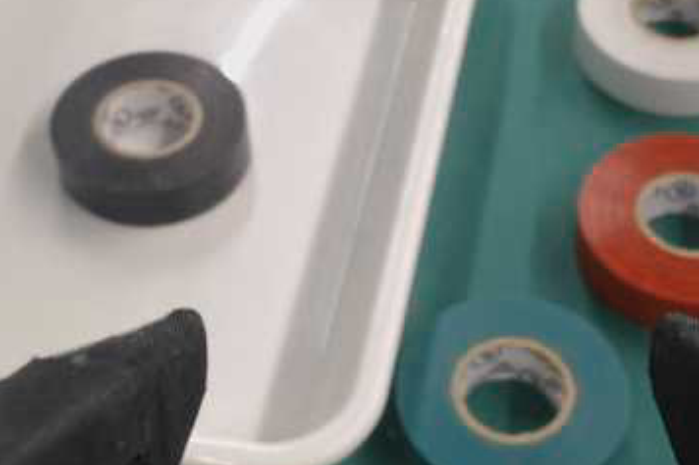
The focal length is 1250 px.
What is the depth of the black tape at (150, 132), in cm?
41.5
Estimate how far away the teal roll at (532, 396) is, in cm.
37.0
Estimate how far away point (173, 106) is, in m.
0.44
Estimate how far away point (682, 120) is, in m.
0.46
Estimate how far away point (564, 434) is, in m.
0.36
